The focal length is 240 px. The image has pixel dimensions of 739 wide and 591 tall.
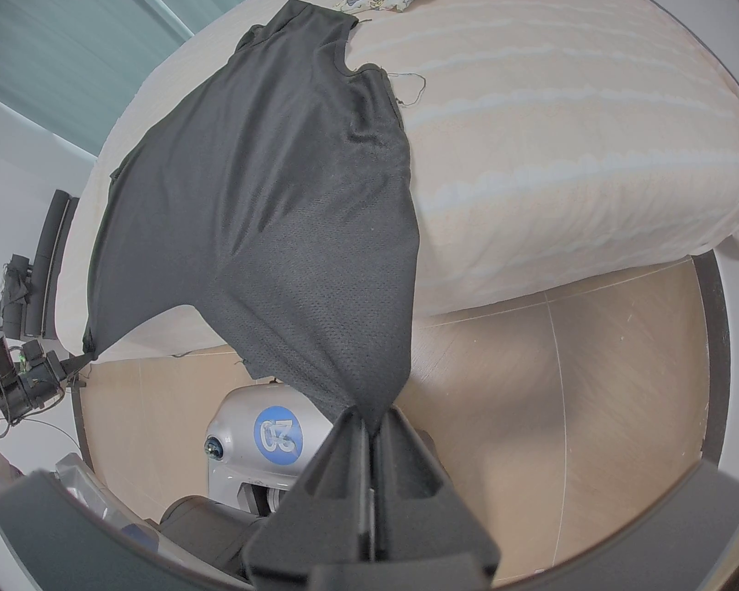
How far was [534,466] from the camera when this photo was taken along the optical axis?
415 millimetres

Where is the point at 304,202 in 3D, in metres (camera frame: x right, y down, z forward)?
(-0.043, -0.062, 0.149)

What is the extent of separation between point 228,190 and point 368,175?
0.383ft

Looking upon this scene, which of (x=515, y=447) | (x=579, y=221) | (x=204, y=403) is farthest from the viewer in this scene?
(x=204, y=403)

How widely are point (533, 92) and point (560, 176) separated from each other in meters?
0.087

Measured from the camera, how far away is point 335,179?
0.149 metres

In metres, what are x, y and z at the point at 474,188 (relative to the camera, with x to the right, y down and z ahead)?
(0.073, -0.073, 0.148)

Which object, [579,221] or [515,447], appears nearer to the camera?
[579,221]

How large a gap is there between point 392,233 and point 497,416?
0.537m

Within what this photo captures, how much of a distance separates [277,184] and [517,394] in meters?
0.593

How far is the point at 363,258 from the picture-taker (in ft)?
0.430

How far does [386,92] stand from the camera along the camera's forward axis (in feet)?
0.525

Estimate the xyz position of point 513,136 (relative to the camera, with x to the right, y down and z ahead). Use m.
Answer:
(0.108, -0.116, 0.139)

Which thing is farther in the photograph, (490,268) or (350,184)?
(490,268)

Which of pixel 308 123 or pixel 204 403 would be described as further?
pixel 204 403

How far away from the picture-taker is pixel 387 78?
0.556 feet

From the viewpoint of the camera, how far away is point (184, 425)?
707mm

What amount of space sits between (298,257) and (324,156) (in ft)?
0.258

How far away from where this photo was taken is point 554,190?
137mm

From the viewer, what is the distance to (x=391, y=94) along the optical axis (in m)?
0.163

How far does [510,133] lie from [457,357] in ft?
1.560

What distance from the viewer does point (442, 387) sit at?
0.521m

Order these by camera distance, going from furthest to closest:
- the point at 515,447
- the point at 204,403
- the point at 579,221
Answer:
the point at 204,403
the point at 515,447
the point at 579,221
